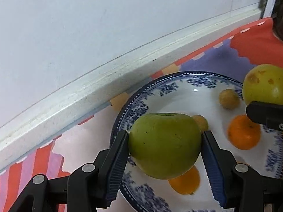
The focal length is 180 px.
Q1. Looking at the picture, what's the actual width of the green apple seen at (164, 149)?
A1. 4.6 centimeters

Q2. Which would the camera see as farther away: the yellow-green fruit seen at (268, 85) or the blue-patterned plate seen at (164, 206)?
A2. the blue-patterned plate

Q3. Please report the distance between the lens and the coloured mat seen at (268, 44).
A3. 33.6 centimeters

Q4. For this image, determine the depth of the orange seen at (244, 131).
A4. 18.0 centimeters

